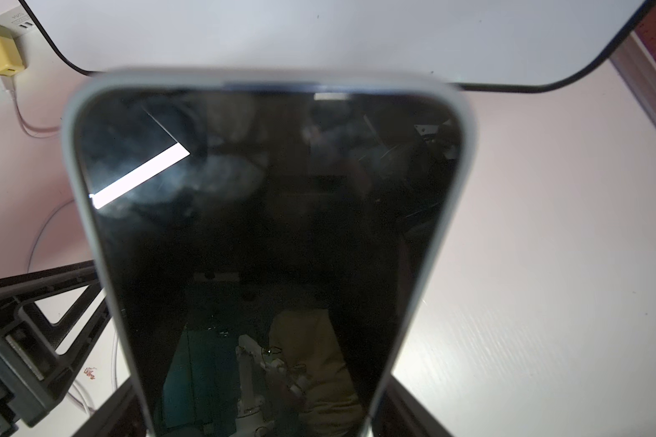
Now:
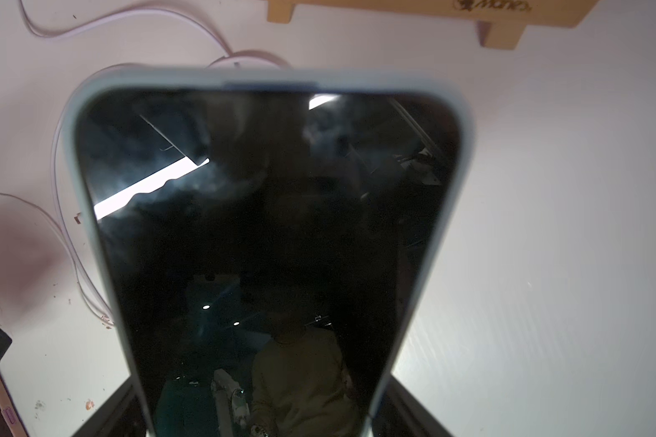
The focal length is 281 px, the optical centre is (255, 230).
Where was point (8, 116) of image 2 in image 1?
[5, 199]
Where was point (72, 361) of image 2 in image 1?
[59, 414]
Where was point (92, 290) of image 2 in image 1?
hidden
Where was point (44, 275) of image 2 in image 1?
hidden
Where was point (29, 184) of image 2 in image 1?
[22, 255]
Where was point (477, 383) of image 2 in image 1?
hidden
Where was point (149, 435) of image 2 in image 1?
on the gripper
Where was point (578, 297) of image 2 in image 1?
[460, 309]
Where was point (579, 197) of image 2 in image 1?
[447, 232]
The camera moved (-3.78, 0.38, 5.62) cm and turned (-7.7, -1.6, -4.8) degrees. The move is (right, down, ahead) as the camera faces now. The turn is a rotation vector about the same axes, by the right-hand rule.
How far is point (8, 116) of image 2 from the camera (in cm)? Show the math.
Match in image 1: (5, 199)
Lens distortion: small, but non-square pixels can throw off triangulation
Depth ≈ 31.4 cm
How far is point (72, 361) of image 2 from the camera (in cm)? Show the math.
Match in image 1: (59, 414)
Lens distortion: small, but non-square pixels can throw off triangulation
Depth ≈ 31.0 cm
